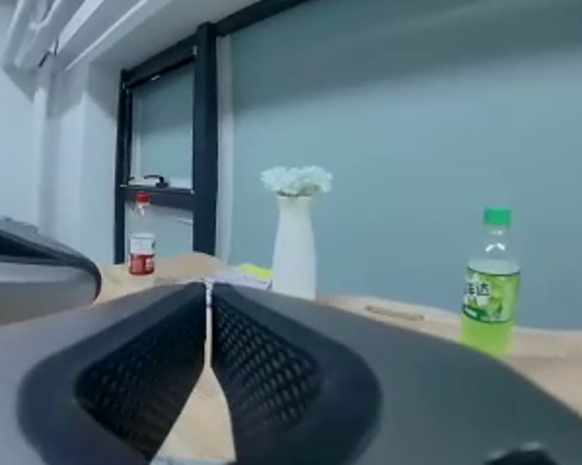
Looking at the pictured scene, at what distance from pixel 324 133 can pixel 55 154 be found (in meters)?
2.144

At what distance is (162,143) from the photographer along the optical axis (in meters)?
1.610

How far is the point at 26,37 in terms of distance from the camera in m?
1.242

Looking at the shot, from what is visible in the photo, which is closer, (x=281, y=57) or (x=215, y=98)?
(x=281, y=57)

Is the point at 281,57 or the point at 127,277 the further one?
the point at 281,57

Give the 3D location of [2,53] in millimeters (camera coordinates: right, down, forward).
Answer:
(-2273, -1296, 1296)

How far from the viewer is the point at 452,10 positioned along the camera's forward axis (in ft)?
2.430

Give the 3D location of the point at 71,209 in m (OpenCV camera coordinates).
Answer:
(-1.498, -0.079, 1.678)

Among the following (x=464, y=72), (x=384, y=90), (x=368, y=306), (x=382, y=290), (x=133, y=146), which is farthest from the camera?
(x=133, y=146)

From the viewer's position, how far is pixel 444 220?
3.006ft

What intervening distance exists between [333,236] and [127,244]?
150.8cm

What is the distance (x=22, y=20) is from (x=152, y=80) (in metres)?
0.976

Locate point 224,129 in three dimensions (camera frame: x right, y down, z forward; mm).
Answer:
(-305, -484, 1305)

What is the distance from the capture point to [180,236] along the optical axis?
61.86 inches

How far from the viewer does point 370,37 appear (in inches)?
35.38

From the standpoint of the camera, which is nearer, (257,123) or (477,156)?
(477,156)

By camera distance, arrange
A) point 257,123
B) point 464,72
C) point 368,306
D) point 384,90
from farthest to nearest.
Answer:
point 257,123 → point 384,90 → point 464,72 → point 368,306

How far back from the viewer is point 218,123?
1305 mm

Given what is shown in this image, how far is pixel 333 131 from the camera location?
1.050 meters

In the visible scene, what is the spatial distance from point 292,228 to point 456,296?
637 mm

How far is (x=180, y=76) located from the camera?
142.0 cm

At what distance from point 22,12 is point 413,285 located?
237.3 cm

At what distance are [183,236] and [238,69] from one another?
3.078 feet
